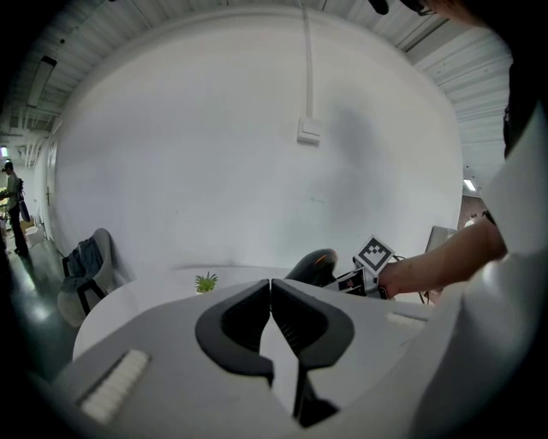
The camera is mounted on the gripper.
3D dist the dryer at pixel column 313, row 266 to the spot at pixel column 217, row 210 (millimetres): 408
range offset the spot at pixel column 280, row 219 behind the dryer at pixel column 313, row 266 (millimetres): 220
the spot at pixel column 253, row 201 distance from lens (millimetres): 497
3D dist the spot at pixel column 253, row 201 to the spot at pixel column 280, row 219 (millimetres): 127
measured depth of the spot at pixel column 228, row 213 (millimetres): 502
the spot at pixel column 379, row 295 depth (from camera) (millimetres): 195
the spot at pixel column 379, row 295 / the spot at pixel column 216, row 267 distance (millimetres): 547
